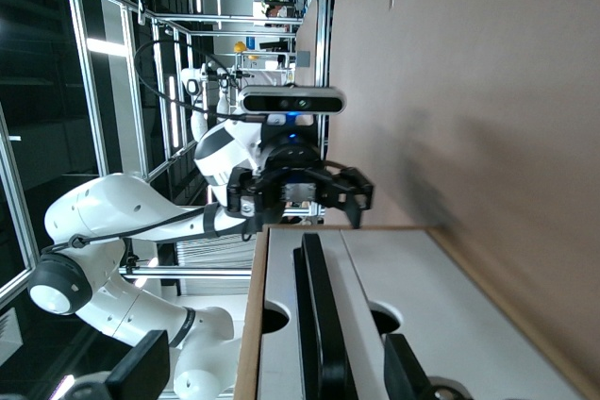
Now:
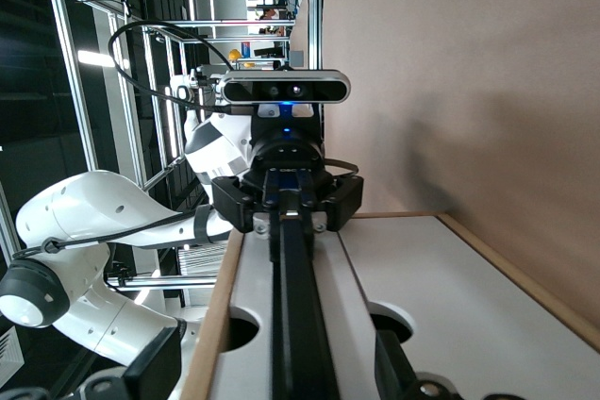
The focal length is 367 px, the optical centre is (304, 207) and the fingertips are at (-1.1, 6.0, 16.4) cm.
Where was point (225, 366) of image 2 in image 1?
[267, 342]
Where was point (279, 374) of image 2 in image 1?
[313, 348]
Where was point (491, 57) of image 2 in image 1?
[476, 87]
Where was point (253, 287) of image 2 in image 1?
[280, 284]
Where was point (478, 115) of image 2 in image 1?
[463, 137]
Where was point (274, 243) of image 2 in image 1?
[296, 249]
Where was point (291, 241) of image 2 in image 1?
[311, 248]
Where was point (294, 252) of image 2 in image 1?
[316, 257]
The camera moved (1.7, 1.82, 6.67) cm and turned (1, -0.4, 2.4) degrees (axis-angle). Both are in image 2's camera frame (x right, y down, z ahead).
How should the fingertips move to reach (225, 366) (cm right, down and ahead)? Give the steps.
In image 1: (267, 342)
Lens distortion: small
Corrected for the turn = (267, 342) rotated by (-1, 0.4, -2.4) degrees = (275, 351)
Shift in x = 275 - 225 = 50 px
Pixels from centre = 275 - 304 = -29 px
Depth = (focal length · move right - pixels from centre · move ahead) / shift = (367 · 1.7 - (-29) · 6.67) / 50 = (623.9 - (-193.43)) / 50 = 817.33 / 50 = 16.3 cm
Right of the camera = (x - centre x) · depth / focal length = (225 - 304) · 16.3 / 367 = -3.5 cm
Down from the camera = (y - centre y) · depth / focal length = (366 - 207) · 16.3 / 367 = 7.1 cm
From the fingertips = (right, down, depth) - fingertips = (-3.5, 7.1, 16.3) - (-1.1, 6.0, 16.4) = (-2.4, 1.1, -0.1) cm
Between the fingers? maybe
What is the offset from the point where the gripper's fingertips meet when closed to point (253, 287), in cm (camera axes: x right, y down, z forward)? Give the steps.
In image 1: (280, 284)
Lens distortion: small
Corrected for the turn = (280, 284) rotated by (-1, 0.4, -2.4) degrees = (286, 292)
Shift in x = 286 - 253 = 33 px
Pixels from centre = 286 - 304 = -18 px
Depth = (focal length · move right - pixels from centre · move ahead) / shift = (367 · 1.7 - (-18) · 6.67) / 33 = (623.9 - (-120.06)) / 33 = 743.96 / 33 = 22.5 cm
Right of the camera = (x - centre x) · depth / focal length = (253 - 304) · 22.5 / 367 = -3.1 cm
Down from the camera = (y - centre y) · depth / focal length = (287 - 207) · 22.5 / 367 = 4.9 cm
From the fingertips = (right, down, depth) - fingertips = (-3.1, 4.9, 22.5) - (-1.1, 6.0, 16.4) = (-2.0, -1.1, 6.1) cm
Between the fingers? no
